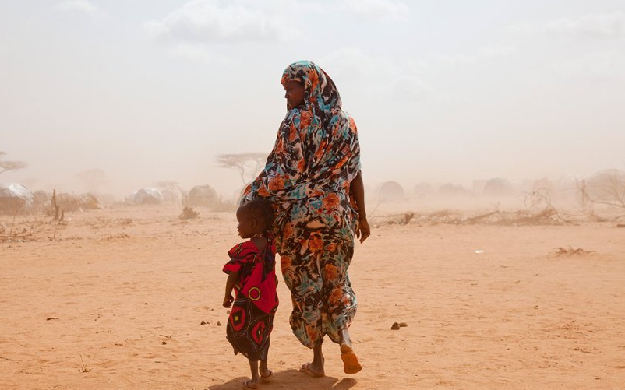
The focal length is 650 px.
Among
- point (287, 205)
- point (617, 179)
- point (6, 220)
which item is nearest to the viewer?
point (287, 205)

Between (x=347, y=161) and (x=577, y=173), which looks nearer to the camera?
(x=347, y=161)

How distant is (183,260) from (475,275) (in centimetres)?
471

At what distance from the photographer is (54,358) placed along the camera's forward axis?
460cm

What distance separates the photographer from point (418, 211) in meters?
25.4

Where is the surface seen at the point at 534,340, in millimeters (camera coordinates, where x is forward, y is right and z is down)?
(5082, 1727, 1131)

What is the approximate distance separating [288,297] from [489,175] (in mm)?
71396

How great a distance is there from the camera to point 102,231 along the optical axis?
624 inches

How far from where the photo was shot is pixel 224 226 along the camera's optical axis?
18.0m

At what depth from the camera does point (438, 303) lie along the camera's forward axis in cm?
676

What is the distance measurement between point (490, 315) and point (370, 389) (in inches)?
102

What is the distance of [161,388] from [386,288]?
4.25m

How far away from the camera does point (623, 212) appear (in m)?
21.3

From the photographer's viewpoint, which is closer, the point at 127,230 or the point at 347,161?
the point at 347,161

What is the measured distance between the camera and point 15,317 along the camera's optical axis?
6066 millimetres

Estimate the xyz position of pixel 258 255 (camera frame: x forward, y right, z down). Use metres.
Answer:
(3.78, -0.31, 0.35)

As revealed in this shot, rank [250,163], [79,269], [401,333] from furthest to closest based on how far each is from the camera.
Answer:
[250,163], [79,269], [401,333]

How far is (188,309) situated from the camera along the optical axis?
21.5ft

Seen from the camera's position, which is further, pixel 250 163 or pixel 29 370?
pixel 250 163

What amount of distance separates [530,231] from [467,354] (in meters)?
11.1

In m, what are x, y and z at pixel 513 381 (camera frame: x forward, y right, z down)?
(3.96, 1.22, 1.13)

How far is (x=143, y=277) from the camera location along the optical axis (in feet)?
28.5

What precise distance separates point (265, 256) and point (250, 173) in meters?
50.8
